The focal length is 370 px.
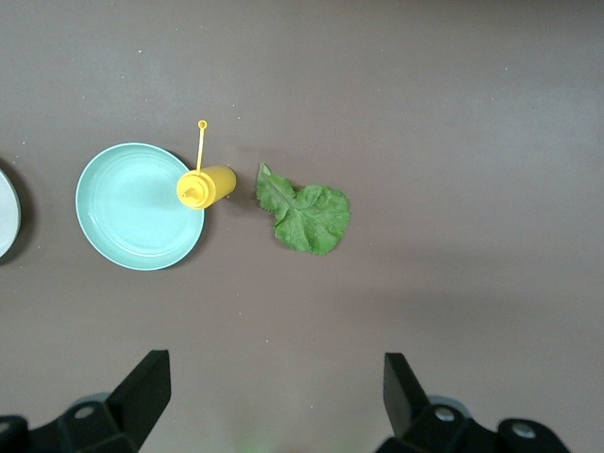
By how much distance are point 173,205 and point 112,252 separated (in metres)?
0.124

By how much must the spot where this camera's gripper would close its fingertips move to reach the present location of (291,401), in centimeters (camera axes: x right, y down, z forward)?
(-1.3, 25.4, 49.3)

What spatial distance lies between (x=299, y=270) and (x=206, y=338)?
0.671 ft

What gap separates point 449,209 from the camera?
0.582 metres

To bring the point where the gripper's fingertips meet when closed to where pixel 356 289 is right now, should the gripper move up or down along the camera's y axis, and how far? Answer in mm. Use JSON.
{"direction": "down", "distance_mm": 42}

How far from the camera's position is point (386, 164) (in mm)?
568

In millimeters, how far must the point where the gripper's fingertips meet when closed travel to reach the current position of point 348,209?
436

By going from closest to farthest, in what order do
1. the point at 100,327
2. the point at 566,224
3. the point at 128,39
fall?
the point at 128,39 → the point at 566,224 → the point at 100,327

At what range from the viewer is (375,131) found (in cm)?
55.8

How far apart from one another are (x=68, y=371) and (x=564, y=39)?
970 millimetres

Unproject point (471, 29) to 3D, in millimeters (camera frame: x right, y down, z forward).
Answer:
(244, -290, 528)

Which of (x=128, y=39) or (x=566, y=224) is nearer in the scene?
(x=128, y=39)

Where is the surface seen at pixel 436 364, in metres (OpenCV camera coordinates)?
(0.232, 0.240, 0.638)

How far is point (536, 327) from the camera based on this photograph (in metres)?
0.622

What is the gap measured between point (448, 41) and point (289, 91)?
245mm

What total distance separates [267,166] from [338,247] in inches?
6.78

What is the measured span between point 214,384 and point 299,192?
1.239ft

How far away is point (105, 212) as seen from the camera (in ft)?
1.893

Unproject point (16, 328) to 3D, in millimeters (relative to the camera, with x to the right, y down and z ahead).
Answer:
(-500, 175, 629)

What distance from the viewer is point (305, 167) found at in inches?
22.43

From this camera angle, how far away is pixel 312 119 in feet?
1.820

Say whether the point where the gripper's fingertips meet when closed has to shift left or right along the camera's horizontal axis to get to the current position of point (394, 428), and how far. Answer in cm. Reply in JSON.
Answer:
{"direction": "right", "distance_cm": 4.3}

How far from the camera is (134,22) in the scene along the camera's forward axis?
20.76 inches

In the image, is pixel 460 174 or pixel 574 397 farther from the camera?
pixel 574 397

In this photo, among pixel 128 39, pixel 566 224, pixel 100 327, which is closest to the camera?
pixel 128 39

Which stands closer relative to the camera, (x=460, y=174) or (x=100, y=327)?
(x=460, y=174)

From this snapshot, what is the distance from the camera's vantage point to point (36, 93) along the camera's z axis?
0.549 meters
